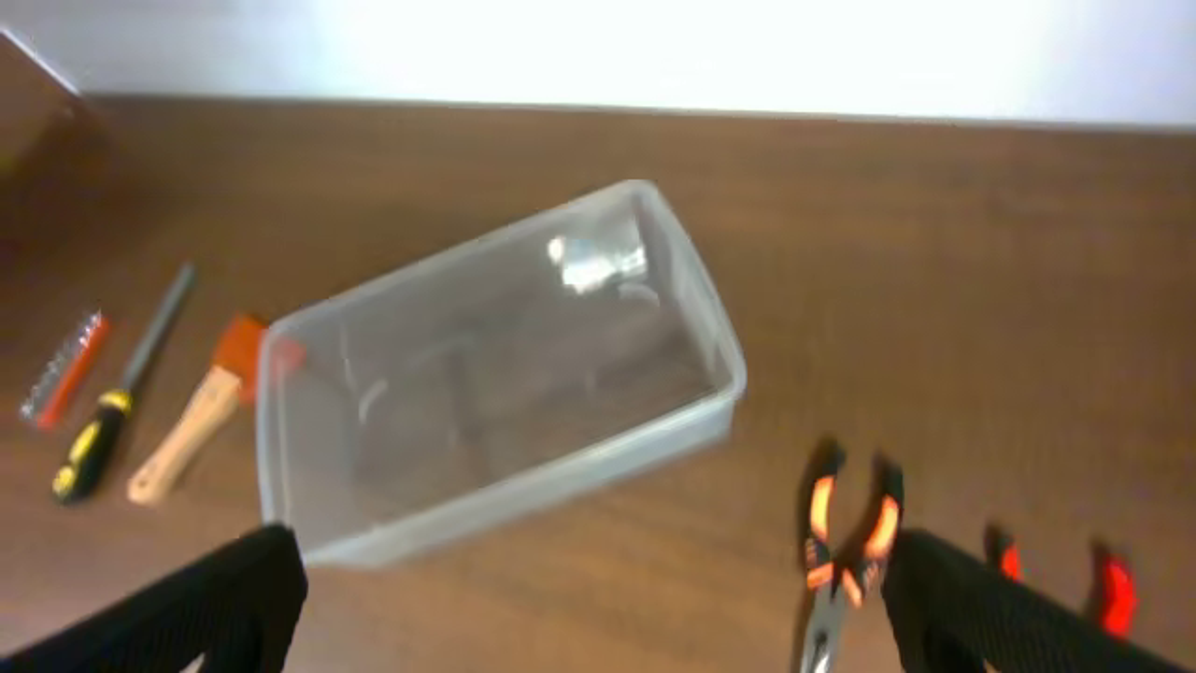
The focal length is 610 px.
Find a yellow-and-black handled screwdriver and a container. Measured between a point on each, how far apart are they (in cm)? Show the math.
Yellow-and-black handled screwdriver: at (77, 477), depth ≈ 53.1 cm
Container: at (520, 371), depth ≈ 50.7 cm
Difference in the image plane ≈ 40.7 cm
Depth difference = 53.1 − 50.7 = 2.4 cm
Total distance = √(difference in the image plane² + depth difference²) = √(40.7² + 2.4²) = 40.8 cm
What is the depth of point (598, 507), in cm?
44.1
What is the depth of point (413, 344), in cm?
54.0
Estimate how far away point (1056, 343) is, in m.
0.43
